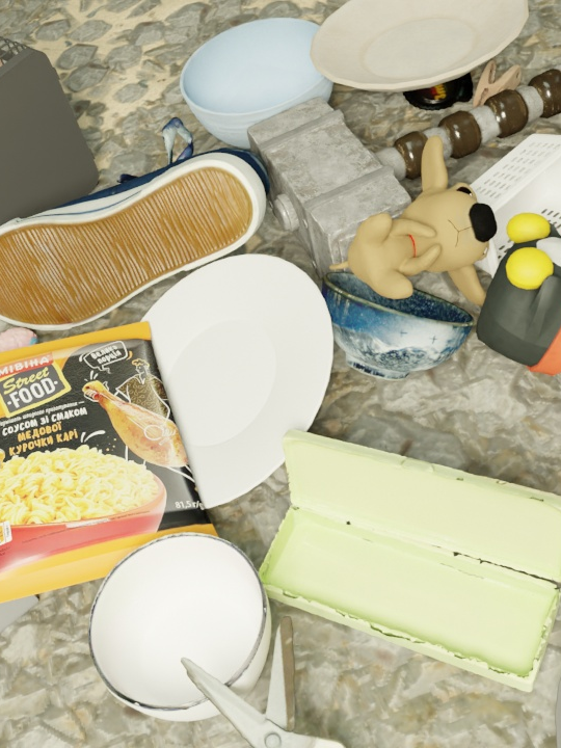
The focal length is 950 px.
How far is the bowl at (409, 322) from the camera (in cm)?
70.8
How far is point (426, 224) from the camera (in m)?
0.640
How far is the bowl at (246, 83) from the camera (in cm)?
92.7
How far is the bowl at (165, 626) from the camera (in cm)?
60.5
